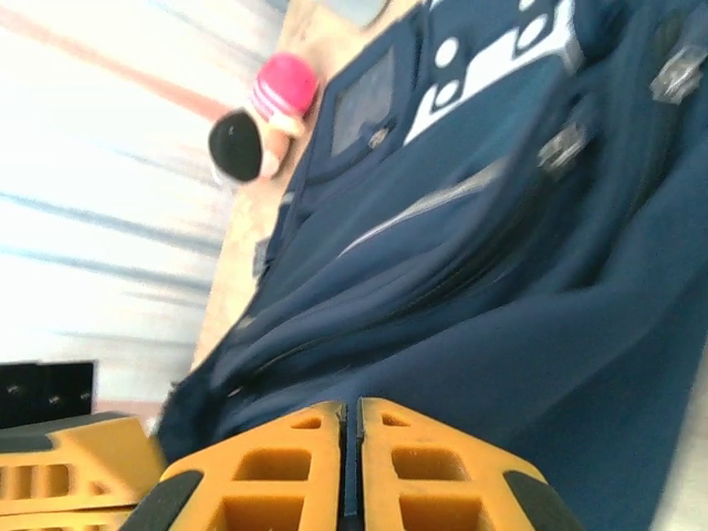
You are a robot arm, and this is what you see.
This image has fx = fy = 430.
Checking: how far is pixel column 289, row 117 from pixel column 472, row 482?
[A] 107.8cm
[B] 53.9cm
B
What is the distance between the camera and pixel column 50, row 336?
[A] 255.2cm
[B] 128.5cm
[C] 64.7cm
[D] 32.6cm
C
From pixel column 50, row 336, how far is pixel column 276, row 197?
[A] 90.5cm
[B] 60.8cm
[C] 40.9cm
C
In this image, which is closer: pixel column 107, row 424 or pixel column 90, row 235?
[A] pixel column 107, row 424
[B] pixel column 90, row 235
A
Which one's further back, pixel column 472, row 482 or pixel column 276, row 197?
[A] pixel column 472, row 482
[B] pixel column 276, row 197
B
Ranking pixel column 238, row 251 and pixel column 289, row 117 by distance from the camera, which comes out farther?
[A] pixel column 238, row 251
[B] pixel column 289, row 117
A
